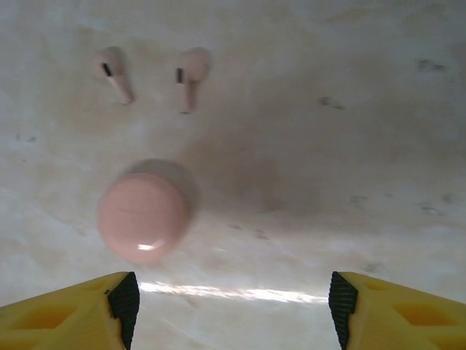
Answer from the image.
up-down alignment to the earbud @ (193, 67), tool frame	up: 5.9 centimetres
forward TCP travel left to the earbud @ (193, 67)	10.0 centimetres
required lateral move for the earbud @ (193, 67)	left
